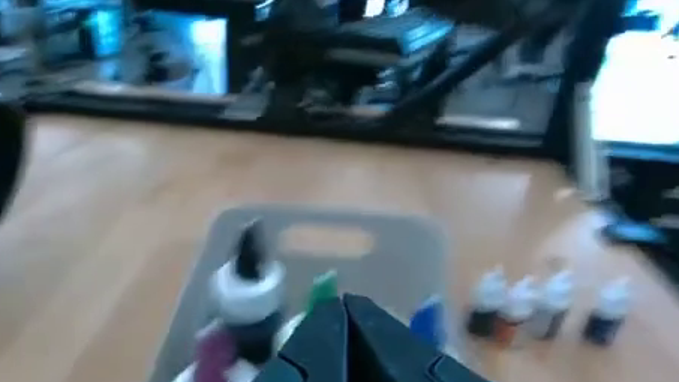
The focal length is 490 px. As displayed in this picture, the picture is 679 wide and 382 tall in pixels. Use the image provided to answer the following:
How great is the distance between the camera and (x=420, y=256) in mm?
323

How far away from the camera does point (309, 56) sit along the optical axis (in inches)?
25.69

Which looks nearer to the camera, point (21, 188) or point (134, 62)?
point (21, 188)

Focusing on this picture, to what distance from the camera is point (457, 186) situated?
0.57 meters

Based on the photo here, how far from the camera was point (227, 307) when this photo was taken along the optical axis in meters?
0.19

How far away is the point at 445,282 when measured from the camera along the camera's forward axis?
0.39 m

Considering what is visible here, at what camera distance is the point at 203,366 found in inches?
5.42

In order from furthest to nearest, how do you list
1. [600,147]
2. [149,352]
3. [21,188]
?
[600,147], [21,188], [149,352]

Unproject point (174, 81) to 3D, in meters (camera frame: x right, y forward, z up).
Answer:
(-1.117, 3.243, 0.738)

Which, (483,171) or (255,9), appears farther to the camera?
(255,9)

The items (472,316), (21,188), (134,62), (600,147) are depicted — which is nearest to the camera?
(472,316)

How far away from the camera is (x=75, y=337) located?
0.29m

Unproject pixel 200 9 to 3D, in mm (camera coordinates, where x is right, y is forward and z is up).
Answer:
(-313, 1086, 404)

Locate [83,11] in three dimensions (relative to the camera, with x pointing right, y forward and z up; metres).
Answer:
(-1.919, 3.546, 1.347)

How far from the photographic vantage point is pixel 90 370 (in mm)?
264

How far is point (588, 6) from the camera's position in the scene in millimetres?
606

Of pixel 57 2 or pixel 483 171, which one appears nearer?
pixel 483 171

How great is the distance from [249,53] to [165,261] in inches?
30.54

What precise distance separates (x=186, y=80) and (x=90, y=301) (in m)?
3.20

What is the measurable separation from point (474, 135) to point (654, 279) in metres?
0.32

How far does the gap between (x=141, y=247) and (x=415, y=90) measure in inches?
18.98

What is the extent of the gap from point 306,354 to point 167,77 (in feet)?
11.38

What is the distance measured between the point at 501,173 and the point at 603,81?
0.536 ft
